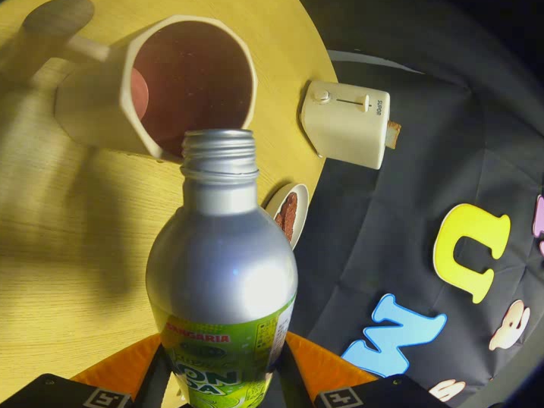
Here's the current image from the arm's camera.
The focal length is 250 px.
How far back from the lens is the small round coaster at (289,212)?
Roughly 53.5 cm from the viewpoint.
How far would I have to move to get from the small round coaster at (289,212) to the bottle at (221,280) in a straight line?
It comes to 46.3 cm.
Estimate the real-world distance between the cup at (160,86) and the surface at (223,164).
14.7 cm or so.
Of the bottle at (221,280) and the cup at (160,86), is the latter farther from the camera? Reply YES or NO.
YES
what's the real distance the surface at (98,164) to the surface at (80,381)
It comes to 19.1 cm.
Depth reading at the surface at (246,123)?
That's 14.1 cm.
